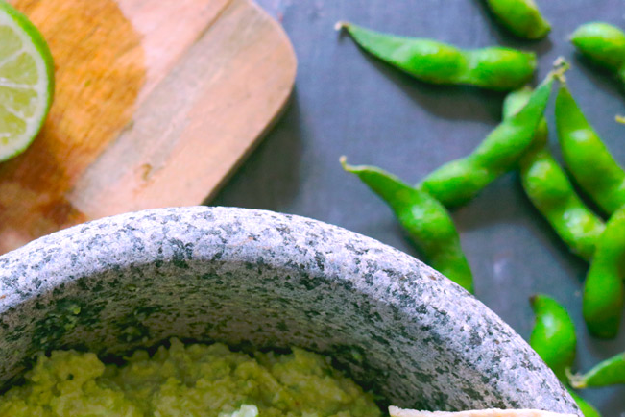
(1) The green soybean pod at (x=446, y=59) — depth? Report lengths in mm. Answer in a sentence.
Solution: The depth is 431 mm.
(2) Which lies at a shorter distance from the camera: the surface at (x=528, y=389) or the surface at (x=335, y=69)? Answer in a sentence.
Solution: The surface at (x=528, y=389) is nearer the lens.
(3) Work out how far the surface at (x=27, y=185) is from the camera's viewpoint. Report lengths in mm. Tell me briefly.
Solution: About 414 mm from the camera.
